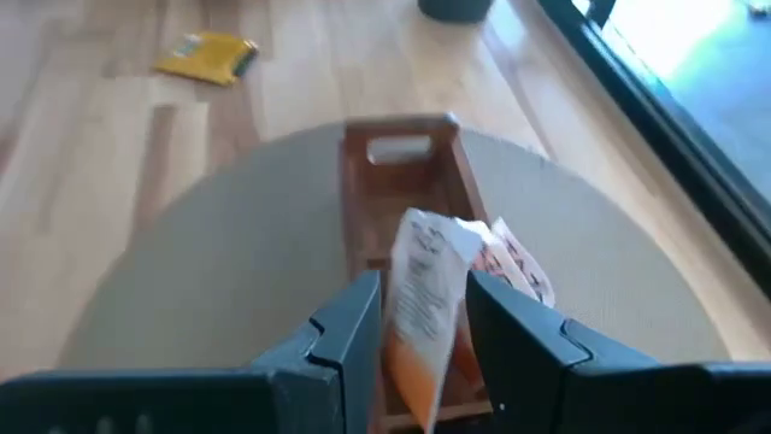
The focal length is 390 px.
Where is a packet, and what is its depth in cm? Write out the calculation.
Position in the image: (437, 246)
Edges: (398, 390), (445, 217)
Span in the image = √((445 - 398)² + (390 - 217)²) = 179 px
Real span ≈ 7.6 cm
Depth = focal length × real span / span in the image = 390 × 7.6 / 179 = 16.6 cm
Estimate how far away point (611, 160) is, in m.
0.32
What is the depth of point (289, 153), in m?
0.30
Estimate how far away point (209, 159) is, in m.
0.29
